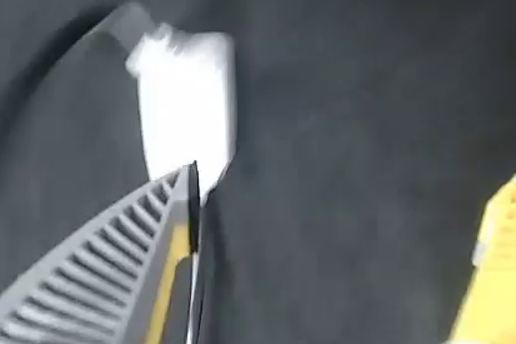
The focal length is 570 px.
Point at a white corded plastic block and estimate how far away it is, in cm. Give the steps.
Pixel: (186, 108)
Edge pixels: (139, 111), (235, 111)
Span in pixels = 235 - 139 = 96 px
Actual span ≈ 4.1 cm
Depth = focal length × actual span / span in pixels = 570 × 4.1 / 96 = 24.3 cm
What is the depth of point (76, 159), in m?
0.250
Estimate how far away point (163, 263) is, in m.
0.101
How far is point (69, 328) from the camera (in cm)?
8.3
